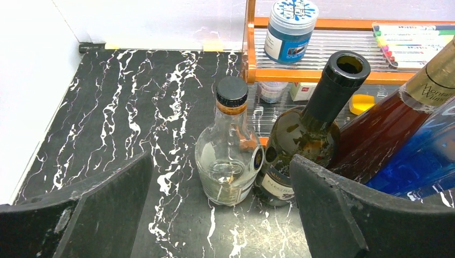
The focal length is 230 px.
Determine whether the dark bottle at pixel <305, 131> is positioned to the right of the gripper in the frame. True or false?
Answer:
True.
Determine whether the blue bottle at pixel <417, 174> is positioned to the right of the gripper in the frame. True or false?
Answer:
True.
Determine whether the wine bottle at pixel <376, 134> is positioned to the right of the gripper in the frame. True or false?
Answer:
True.
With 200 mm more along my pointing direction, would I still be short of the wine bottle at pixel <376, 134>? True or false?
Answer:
False.
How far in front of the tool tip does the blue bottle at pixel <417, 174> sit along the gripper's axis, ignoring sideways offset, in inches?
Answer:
1.7 in ahead.
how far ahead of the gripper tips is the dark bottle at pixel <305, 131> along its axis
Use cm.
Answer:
Estimated 6.4 cm.
